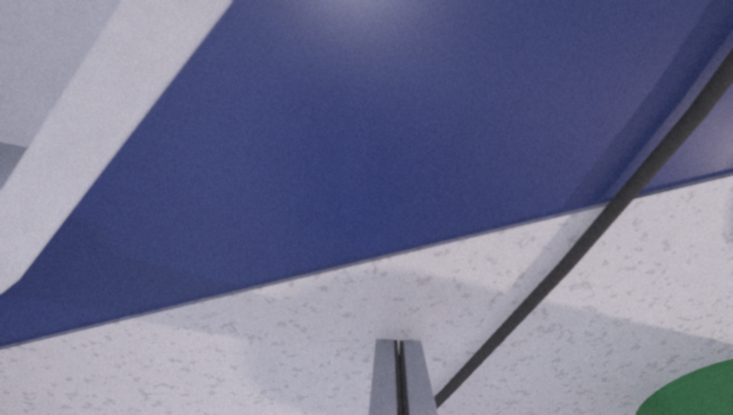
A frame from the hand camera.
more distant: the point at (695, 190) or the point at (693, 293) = point at (693, 293)
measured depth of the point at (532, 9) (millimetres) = 87
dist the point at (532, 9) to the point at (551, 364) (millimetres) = 137
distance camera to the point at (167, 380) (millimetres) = 154
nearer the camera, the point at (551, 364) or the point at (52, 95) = point at (52, 95)
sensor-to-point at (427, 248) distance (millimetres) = 124
